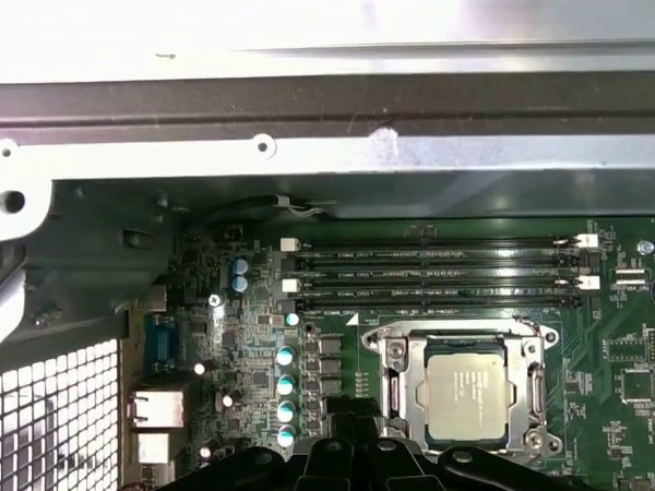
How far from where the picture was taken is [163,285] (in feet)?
0.673

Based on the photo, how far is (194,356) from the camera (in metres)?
0.227

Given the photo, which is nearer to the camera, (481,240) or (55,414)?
(55,414)

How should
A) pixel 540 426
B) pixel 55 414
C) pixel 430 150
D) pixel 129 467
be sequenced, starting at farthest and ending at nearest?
pixel 540 426 > pixel 129 467 > pixel 55 414 > pixel 430 150

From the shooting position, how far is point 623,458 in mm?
222

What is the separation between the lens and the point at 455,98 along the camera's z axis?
0.265 feet

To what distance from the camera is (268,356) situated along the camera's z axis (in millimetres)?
227

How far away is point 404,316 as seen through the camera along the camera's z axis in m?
0.227

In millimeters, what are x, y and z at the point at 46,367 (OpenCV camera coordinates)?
(-95, 41, 143)

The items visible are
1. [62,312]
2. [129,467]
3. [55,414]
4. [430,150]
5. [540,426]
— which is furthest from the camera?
[540,426]

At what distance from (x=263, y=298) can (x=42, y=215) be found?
0.149 metres

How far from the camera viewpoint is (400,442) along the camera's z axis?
11.4 cm

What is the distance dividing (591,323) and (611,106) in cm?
18.2

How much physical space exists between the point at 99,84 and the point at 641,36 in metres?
0.301

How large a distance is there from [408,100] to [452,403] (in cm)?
17.9

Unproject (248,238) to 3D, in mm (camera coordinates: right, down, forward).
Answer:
(-42, -4, 231)

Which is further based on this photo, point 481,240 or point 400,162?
point 481,240

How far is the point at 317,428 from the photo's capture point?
221 millimetres

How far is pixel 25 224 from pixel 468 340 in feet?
0.655

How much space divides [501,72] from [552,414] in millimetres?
206

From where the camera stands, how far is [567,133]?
0.267ft

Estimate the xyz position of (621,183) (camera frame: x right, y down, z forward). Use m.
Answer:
(0.103, -0.022, 0.150)
